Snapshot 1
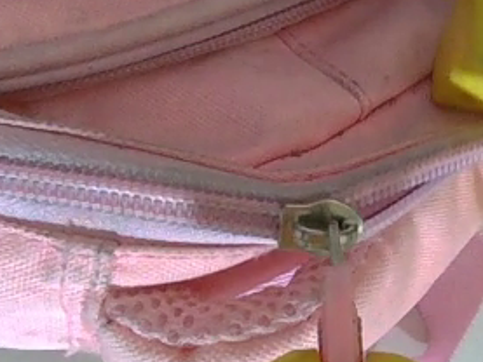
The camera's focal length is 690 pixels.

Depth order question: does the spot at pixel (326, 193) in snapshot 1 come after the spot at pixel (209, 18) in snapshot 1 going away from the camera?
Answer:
Nope.
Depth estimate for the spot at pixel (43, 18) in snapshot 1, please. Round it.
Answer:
It's roughly 13 cm from the lens.
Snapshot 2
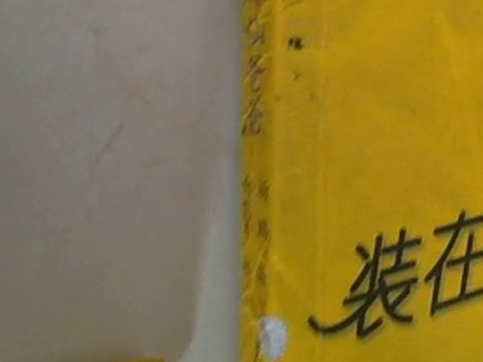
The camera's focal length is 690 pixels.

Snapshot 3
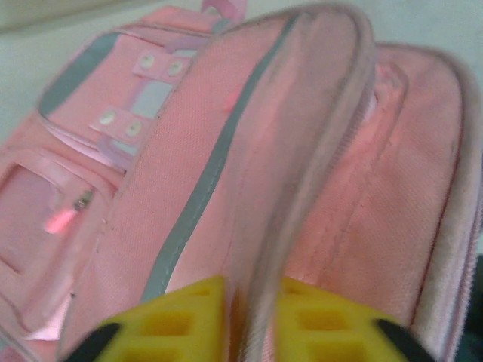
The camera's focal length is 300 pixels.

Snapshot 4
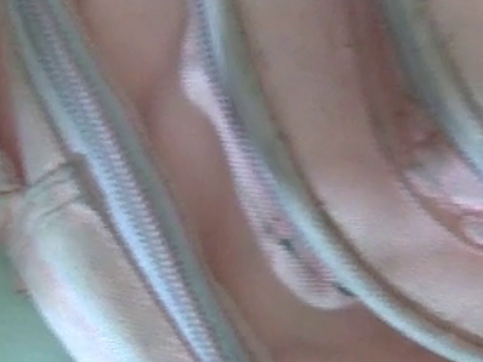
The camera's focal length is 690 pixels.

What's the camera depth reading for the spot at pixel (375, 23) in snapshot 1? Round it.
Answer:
It's roughly 14 cm from the lens.
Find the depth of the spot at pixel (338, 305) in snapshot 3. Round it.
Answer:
Around 7 cm.
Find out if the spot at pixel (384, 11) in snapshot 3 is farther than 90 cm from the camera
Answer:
Nope.
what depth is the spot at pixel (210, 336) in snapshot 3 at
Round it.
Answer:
The depth is 6 cm.
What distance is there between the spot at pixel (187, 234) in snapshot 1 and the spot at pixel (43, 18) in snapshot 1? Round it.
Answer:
Estimated: 5 cm.
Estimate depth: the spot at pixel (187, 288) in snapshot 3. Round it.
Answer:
The spot at pixel (187, 288) in snapshot 3 sits about 8 cm away.
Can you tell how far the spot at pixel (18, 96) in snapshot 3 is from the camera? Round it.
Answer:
35 cm or so.
